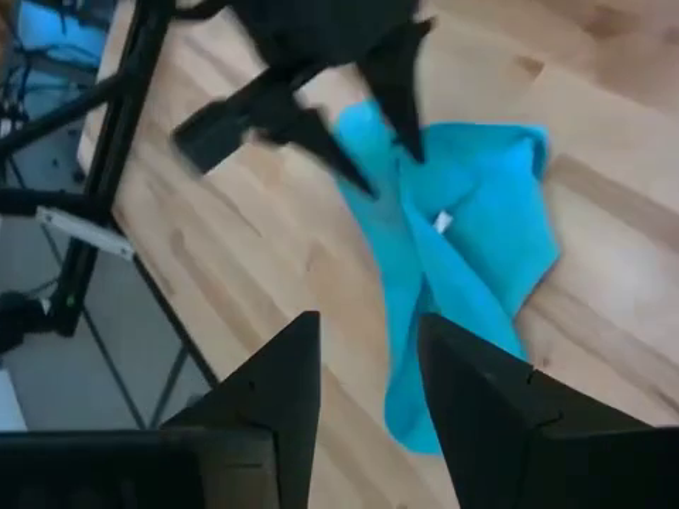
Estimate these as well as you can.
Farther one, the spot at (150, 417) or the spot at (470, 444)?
the spot at (150, 417)

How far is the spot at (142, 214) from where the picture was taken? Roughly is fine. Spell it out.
sixty-nine centimetres

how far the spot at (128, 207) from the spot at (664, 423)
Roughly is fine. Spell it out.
seventy-one centimetres

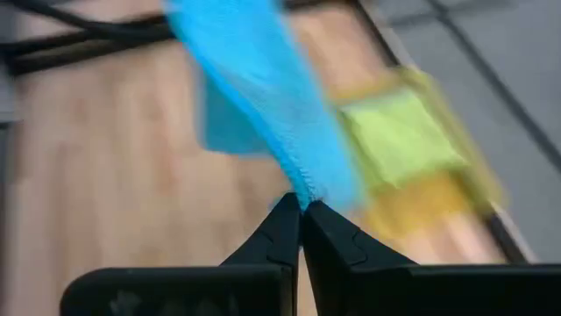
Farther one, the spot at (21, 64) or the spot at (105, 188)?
the spot at (21, 64)

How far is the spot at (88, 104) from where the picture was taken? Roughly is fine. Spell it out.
fifty-four centimetres

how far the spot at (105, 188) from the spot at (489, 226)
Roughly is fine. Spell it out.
sixty-three centimetres

